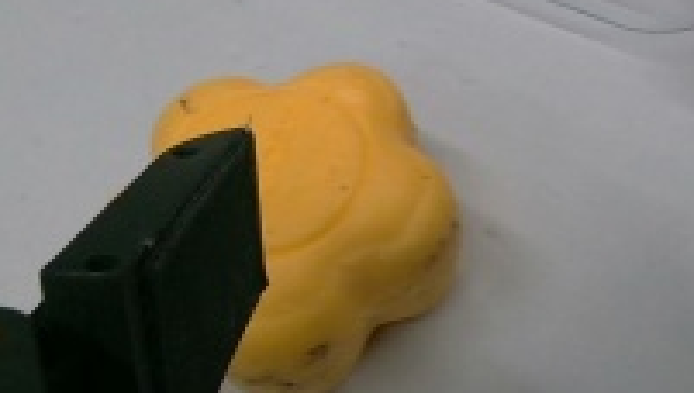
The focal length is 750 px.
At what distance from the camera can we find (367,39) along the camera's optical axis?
0.20 meters

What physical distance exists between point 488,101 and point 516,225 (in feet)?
0.12

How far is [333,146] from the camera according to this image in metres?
0.13

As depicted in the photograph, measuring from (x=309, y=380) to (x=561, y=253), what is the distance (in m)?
0.06

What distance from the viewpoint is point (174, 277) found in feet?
0.24

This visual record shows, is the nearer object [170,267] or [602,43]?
[170,267]

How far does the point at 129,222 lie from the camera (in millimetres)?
77

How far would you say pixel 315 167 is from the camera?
13.2 cm

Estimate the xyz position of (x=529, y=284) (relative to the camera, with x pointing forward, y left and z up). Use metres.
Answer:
(0.150, -0.037, -0.018)

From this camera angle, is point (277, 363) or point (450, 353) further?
point (450, 353)

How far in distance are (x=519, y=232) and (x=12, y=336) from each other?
0.360ft

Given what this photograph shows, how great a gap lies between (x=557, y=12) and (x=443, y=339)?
3.78 inches

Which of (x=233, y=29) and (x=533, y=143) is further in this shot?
(x=233, y=29)

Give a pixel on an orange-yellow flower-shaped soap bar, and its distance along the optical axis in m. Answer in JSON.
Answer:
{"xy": [322, 229], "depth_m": 0.126}

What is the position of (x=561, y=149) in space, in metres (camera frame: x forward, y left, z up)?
(0.167, -0.049, 0.011)

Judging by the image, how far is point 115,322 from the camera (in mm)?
69

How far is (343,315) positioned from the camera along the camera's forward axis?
0.13 metres

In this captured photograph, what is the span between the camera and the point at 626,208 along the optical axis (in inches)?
6.08
